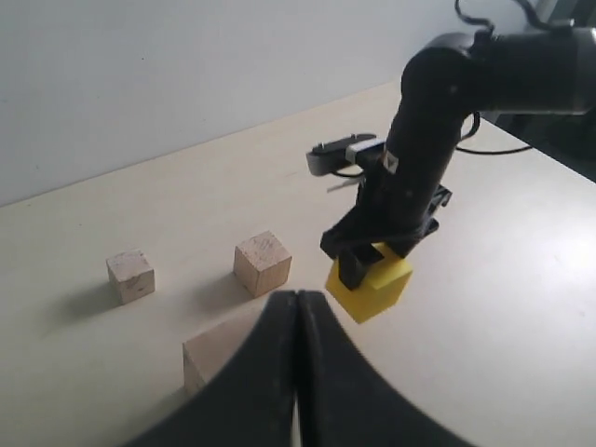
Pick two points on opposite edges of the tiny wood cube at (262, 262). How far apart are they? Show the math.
True size ≈ 7.0 cm
Edges: (237, 276), (287, 250)
Size in the image = √((287 − 237)² + (276 − 250)²) = 56 px
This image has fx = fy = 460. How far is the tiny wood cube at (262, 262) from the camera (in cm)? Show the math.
Depth = focal length × true size ÷ size in the image = 460 × 7.0 ÷ 56 = 57.5 cm
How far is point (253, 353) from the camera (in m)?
0.085
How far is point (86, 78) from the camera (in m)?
0.580
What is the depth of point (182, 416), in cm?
6.5
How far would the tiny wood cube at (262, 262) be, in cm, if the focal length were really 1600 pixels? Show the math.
Depth = focal length × true size ÷ size in the image = 1600 × 7.0 ÷ 56 = 200.0 cm
